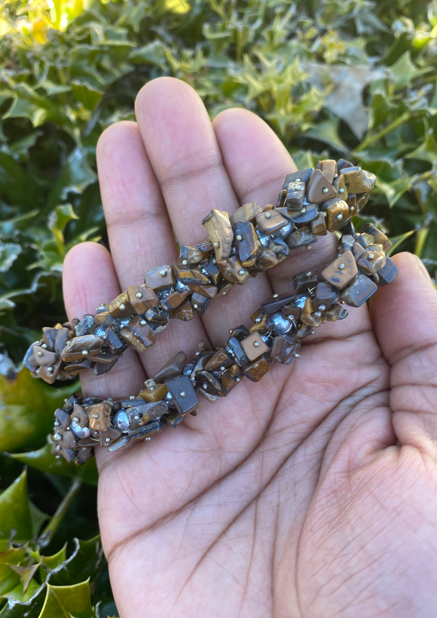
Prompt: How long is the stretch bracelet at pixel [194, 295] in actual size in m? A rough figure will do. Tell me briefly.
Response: Probably 0.12 m.

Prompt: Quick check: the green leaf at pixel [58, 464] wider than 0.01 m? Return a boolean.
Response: True

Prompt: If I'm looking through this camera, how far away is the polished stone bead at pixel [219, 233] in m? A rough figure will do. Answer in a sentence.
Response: I'd say 0.19 m.

